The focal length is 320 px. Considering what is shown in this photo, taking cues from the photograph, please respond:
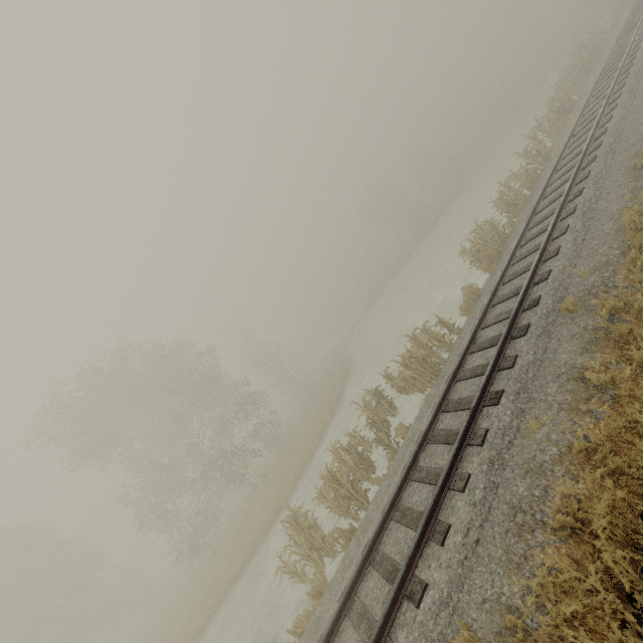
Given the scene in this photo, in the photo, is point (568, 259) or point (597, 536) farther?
point (568, 259)

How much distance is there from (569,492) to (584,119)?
18.0 m

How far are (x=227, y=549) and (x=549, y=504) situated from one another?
2463 centimetres

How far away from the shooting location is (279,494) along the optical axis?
1998 cm

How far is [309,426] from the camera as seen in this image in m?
26.2

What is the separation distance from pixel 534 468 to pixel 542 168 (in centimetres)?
1772

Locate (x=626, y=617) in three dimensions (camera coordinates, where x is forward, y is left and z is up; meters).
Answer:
(3.39, -3.22, -3.12)

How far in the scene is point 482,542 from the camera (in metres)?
5.19

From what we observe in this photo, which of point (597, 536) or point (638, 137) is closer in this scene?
point (597, 536)

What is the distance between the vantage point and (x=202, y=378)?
79.0 ft

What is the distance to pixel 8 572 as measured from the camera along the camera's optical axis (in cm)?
2311

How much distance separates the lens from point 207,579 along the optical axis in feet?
65.9

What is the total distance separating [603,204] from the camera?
29.1 ft

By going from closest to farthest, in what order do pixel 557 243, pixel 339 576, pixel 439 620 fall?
pixel 439 620 → pixel 339 576 → pixel 557 243

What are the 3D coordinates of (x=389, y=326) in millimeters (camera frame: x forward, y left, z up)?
(28031, -5913, -394)

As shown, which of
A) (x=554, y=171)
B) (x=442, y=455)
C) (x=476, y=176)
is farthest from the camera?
(x=476, y=176)

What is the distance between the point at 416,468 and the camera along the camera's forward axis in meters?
7.82

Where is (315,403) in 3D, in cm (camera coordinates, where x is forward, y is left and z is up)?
(3003, 52, -765)

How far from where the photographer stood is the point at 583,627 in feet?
12.4

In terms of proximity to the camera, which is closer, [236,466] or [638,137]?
[638,137]

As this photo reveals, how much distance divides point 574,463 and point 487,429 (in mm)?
1730
